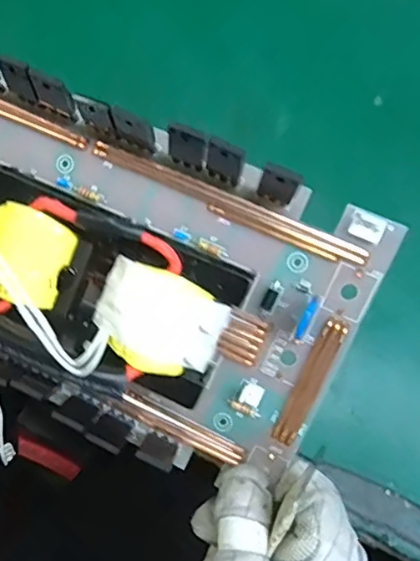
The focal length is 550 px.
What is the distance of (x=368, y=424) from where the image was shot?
327mm

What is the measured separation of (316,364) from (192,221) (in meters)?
0.082

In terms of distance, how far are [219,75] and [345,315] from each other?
0.187 metres

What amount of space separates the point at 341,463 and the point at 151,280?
0.175m

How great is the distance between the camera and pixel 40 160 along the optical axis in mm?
248

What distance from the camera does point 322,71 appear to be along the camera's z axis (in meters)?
0.364

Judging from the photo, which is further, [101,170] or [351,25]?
[351,25]

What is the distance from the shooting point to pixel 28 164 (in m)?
0.249

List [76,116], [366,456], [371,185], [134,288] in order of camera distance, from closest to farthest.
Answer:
[134,288] < [76,116] < [366,456] < [371,185]

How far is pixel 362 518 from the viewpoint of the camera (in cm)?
30.5

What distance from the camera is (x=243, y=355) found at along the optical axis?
24.6 cm

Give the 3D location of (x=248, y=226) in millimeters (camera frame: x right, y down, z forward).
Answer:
(15, -23, 241)

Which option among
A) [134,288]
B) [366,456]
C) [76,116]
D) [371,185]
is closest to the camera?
[134,288]

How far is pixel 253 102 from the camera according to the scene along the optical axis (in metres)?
0.350

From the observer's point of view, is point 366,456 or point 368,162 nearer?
point 366,456

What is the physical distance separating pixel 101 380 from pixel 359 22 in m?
0.305

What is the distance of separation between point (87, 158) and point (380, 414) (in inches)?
8.64

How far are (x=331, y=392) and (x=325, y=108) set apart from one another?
0.581ft

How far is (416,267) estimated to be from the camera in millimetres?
355

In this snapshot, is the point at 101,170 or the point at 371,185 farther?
the point at 371,185

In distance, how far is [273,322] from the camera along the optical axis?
0.802ft

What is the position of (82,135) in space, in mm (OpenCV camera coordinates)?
(-59, -67, 244)

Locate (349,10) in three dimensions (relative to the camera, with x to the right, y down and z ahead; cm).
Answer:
(9.0, -17.9, 37.6)
